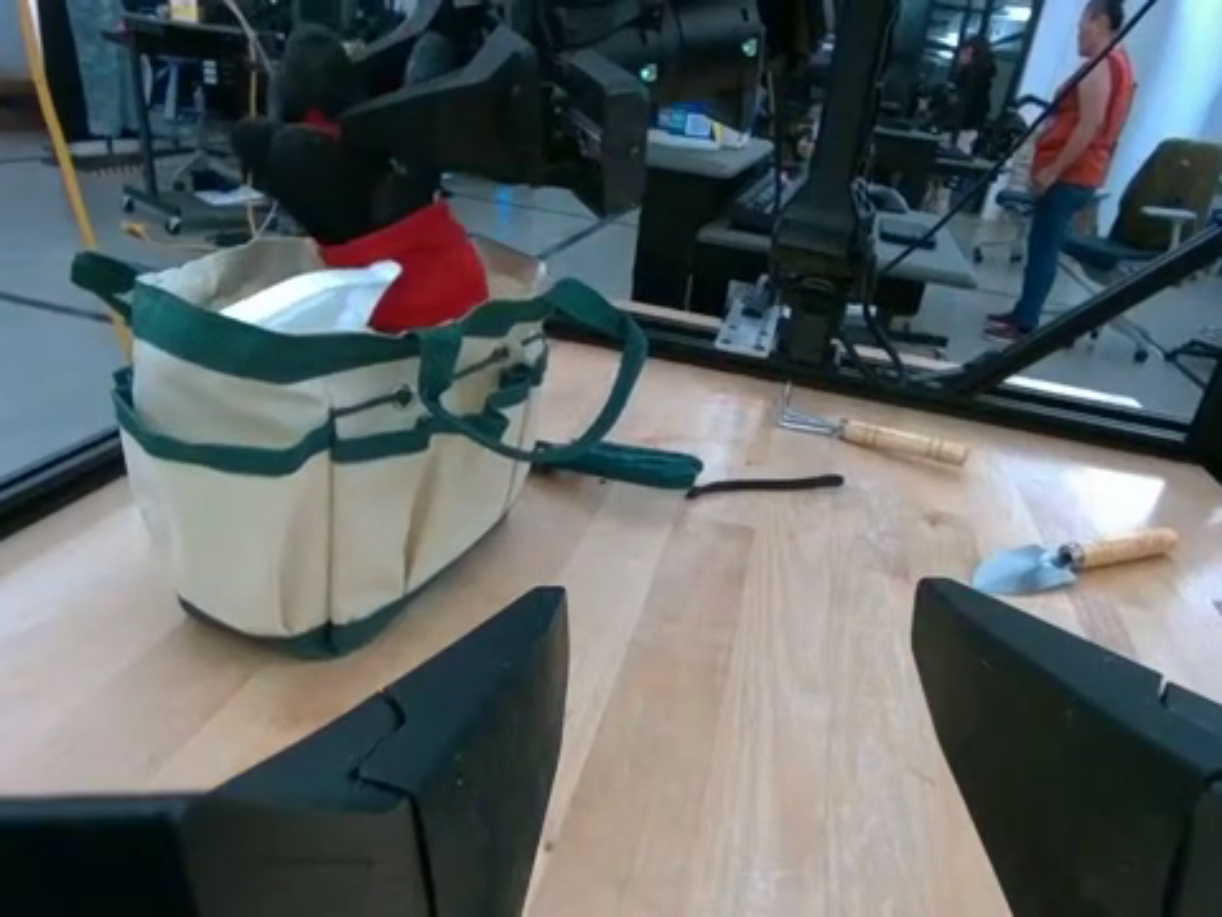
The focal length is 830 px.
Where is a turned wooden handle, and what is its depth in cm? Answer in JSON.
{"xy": [864, 434], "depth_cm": 64.3}
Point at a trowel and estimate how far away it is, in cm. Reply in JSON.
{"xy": [1027, 571], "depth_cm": 48.7}
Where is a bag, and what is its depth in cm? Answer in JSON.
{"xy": [332, 449], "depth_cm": 30.4}
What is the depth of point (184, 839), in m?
0.036
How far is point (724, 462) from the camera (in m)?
0.577
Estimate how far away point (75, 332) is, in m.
2.802
